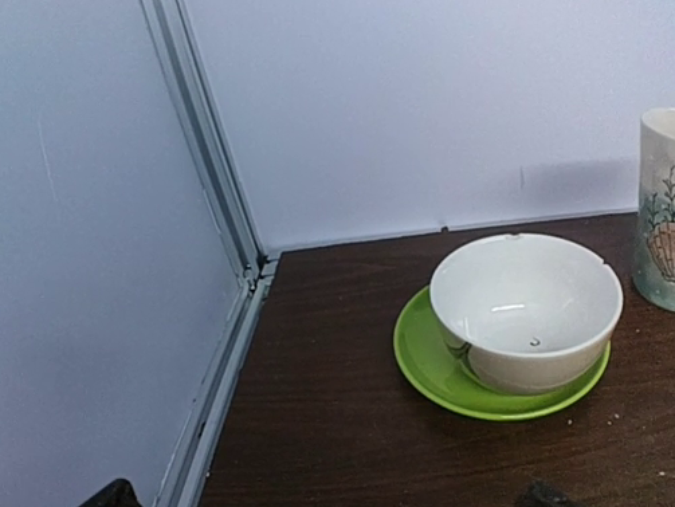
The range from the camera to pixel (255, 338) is 0.37 meters.
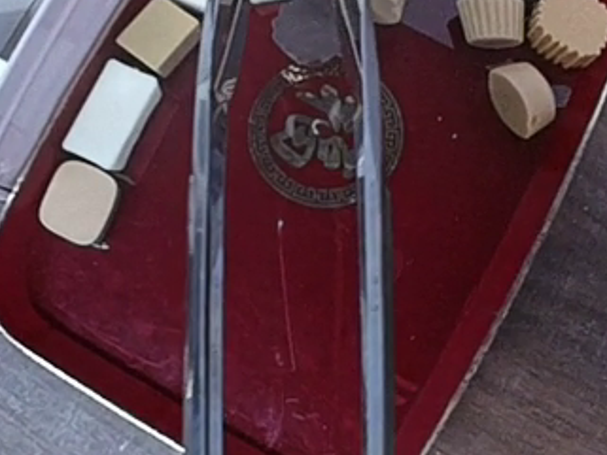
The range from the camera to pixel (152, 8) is 0.22 meters.
